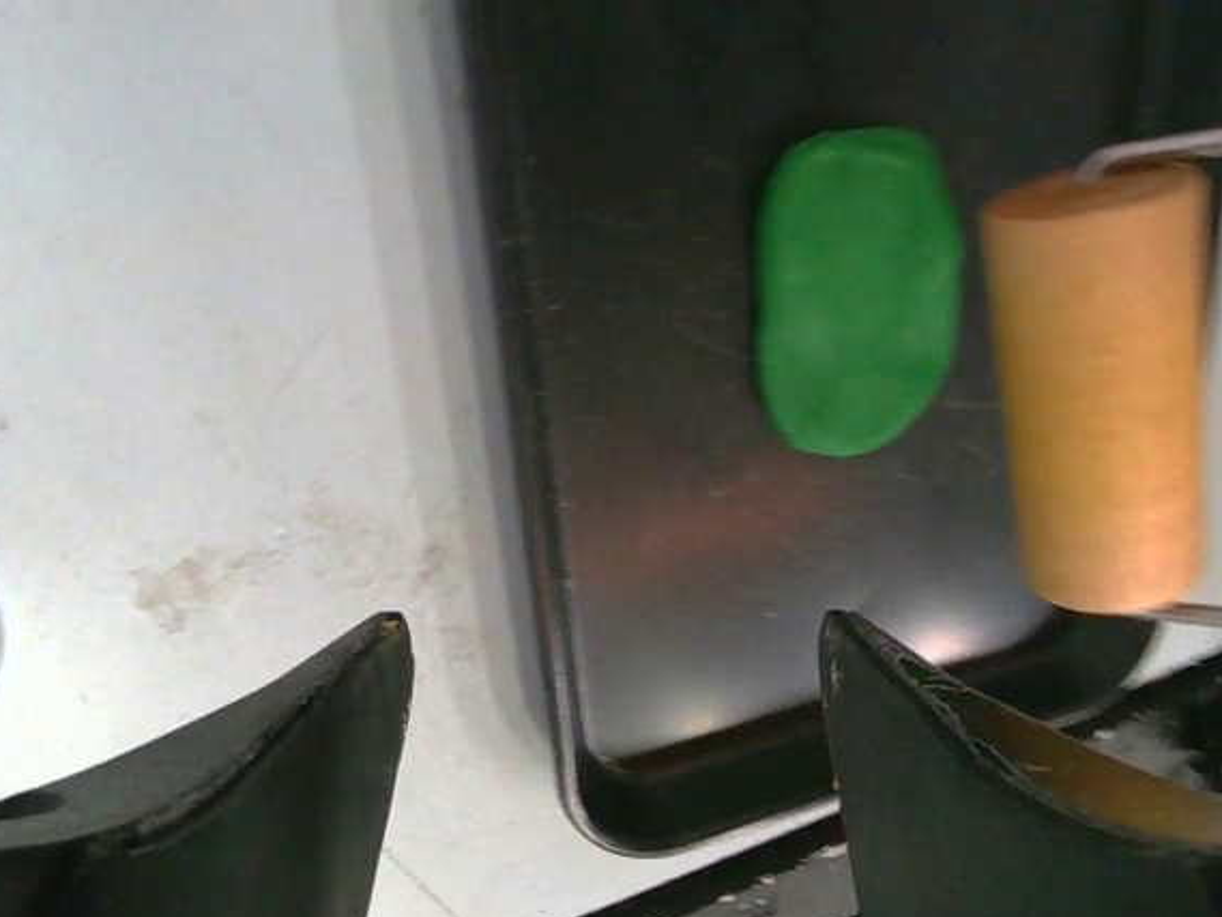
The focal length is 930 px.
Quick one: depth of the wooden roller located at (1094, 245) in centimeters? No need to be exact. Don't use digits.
Eighteen centimetres
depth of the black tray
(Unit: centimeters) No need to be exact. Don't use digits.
Thirty centimetres
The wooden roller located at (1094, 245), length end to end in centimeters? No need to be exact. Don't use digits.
Ten centimetres
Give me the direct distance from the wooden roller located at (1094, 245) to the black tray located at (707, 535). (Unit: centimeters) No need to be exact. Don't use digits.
Fifteen centimetres
